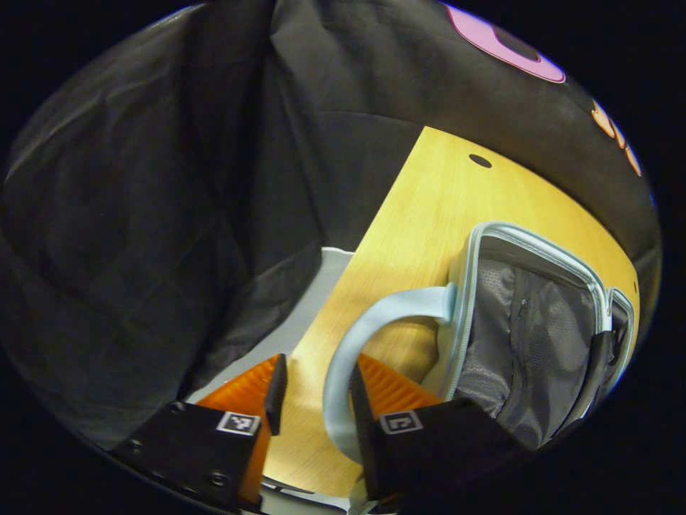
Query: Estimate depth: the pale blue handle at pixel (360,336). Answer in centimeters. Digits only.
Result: 13.6
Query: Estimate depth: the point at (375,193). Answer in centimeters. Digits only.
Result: 72.7
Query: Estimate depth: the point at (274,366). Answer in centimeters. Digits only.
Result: 11.3
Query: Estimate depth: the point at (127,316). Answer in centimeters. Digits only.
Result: 29.8
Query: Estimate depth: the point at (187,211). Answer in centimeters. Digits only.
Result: 38.1
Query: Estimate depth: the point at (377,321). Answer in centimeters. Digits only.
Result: 14.4
